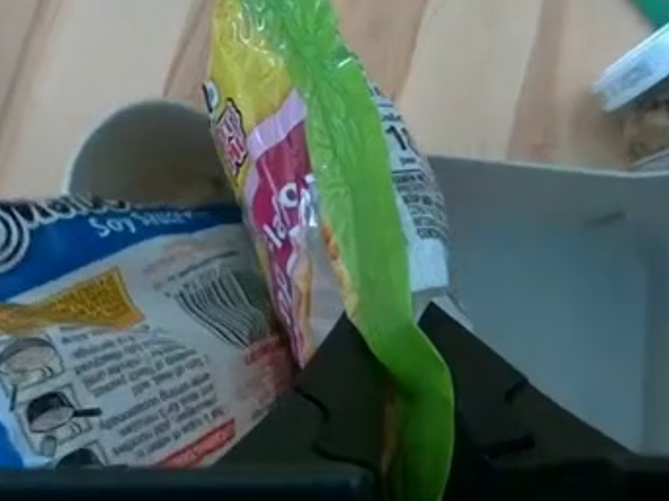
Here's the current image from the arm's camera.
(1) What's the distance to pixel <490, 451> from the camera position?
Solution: Somewhere near 6.1 cm.
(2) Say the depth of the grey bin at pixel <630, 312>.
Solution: Approximately 23.6 cm.
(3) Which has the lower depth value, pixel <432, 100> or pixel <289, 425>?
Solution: Should be pixel <289, 425>.
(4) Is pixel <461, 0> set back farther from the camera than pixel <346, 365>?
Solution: yes
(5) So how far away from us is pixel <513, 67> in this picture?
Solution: About 24.1 cm.
